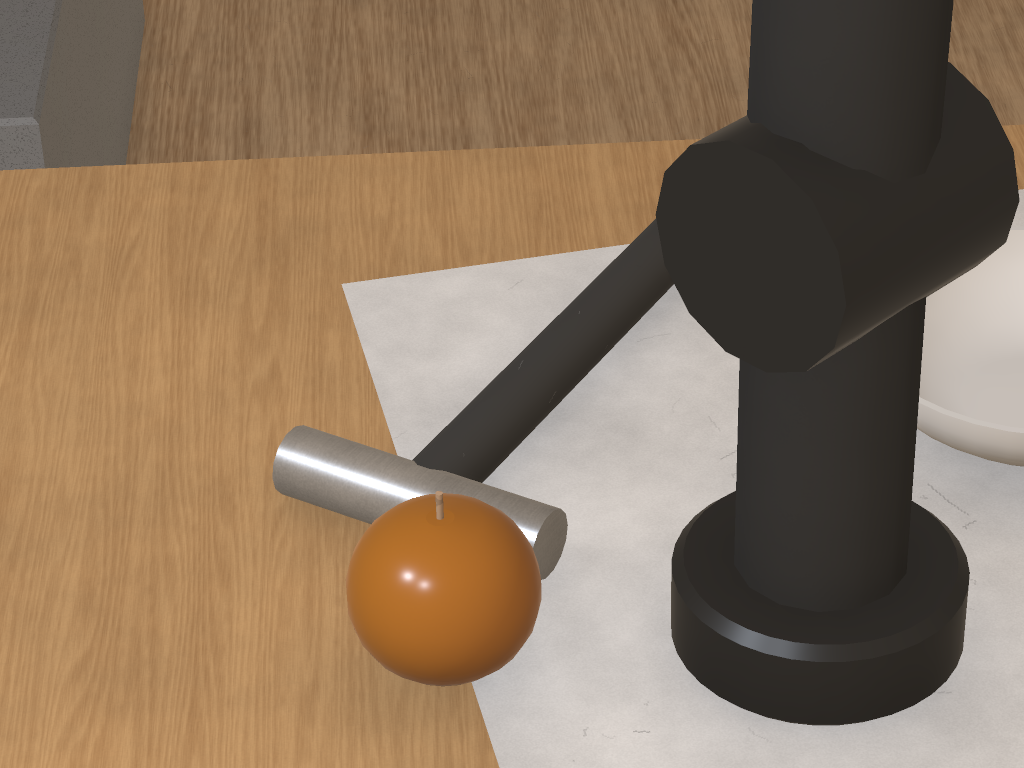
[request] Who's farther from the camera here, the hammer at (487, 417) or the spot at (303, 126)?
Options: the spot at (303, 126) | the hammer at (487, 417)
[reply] the spot at (303, 126)
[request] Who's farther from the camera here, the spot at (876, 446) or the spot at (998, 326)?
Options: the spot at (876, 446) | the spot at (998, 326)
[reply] the spot at (998, 326)
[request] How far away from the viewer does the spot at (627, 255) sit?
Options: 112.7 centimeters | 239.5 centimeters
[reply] 112.7 centimeters
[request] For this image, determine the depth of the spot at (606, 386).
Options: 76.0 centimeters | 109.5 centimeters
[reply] 109.5 centimeters
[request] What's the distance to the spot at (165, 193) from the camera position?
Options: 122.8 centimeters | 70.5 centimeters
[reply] 122.8 centimeters
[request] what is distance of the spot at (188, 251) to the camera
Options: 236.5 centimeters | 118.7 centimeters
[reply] 118.7 centimeters
